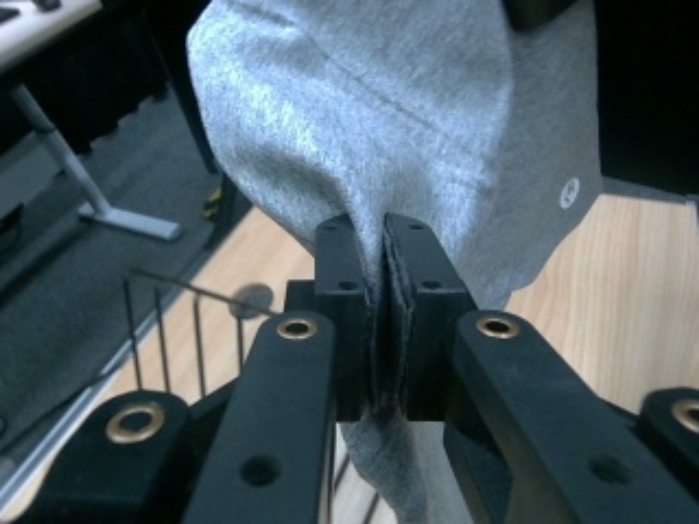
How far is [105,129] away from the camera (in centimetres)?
220.0

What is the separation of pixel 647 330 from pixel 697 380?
5.1 centimetres

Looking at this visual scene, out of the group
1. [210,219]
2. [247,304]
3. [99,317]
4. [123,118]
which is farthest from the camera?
[123,118]

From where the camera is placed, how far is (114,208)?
1.750 m

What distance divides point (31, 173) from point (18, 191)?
0.072 meters

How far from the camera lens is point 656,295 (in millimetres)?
425

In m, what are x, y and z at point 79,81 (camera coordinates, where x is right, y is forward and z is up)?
(-1.193, 2.048, 0.797)

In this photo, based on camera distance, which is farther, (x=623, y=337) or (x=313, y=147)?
(x=623, y=337)

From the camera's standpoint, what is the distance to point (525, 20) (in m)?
0.170

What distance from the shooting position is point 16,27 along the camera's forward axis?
1050 millimetres

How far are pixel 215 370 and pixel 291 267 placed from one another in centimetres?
14.3

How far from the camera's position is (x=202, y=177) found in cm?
185.6

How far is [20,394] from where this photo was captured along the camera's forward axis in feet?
4.205

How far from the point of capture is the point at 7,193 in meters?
1.458

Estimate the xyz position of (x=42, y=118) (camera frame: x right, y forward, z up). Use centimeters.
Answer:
(-97.7, 147.0, 45.5)

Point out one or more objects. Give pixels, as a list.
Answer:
- grey fabric (387, 132)

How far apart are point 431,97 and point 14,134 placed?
2.129 metres
